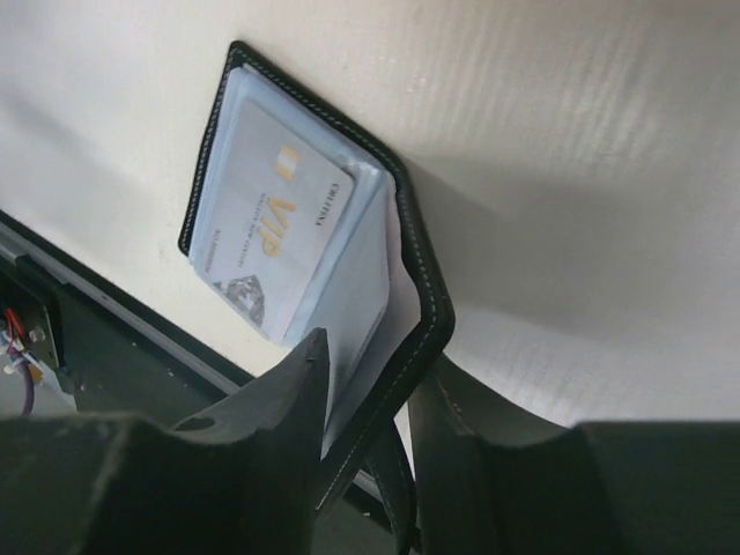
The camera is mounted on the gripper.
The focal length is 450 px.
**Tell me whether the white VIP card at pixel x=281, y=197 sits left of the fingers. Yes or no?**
yes

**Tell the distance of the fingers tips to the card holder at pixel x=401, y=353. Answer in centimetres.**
~3.2 cm

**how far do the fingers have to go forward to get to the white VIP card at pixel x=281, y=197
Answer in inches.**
~2.0 in

